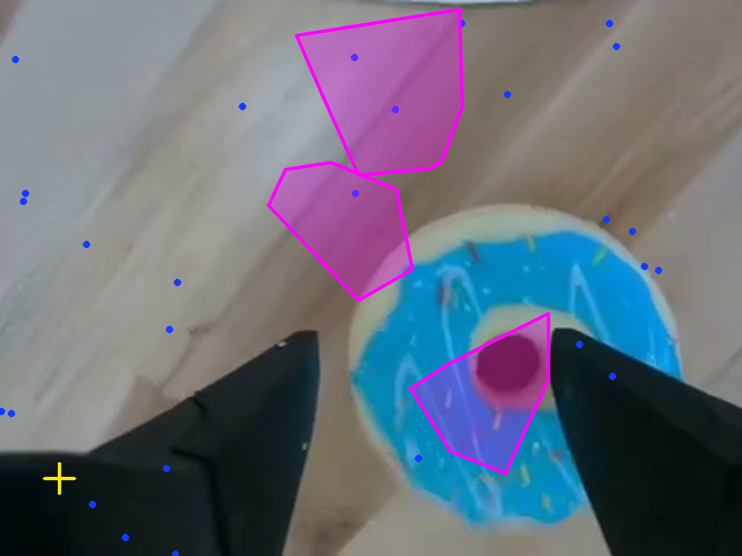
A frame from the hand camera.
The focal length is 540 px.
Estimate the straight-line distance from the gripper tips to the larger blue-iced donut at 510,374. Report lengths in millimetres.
Roughly 28 mm.
